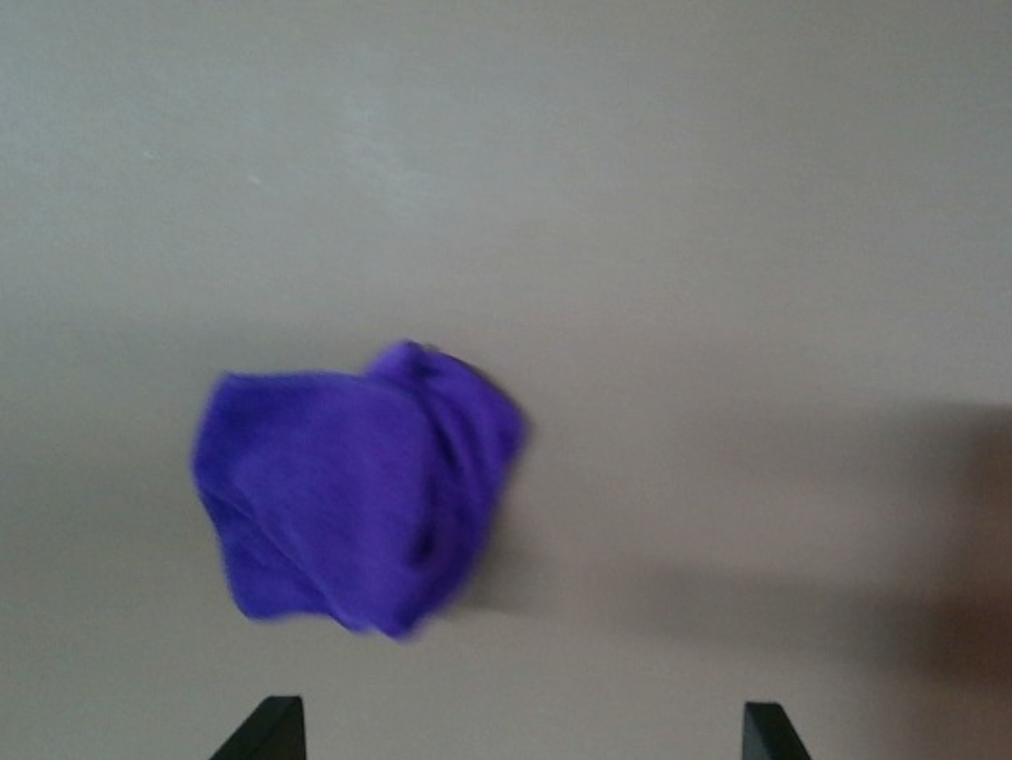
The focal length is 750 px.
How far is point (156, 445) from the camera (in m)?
0.39
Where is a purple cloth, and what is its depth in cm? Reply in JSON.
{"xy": [351, 489], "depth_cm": 31.9}
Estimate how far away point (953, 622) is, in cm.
34.7
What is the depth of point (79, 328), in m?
0.38
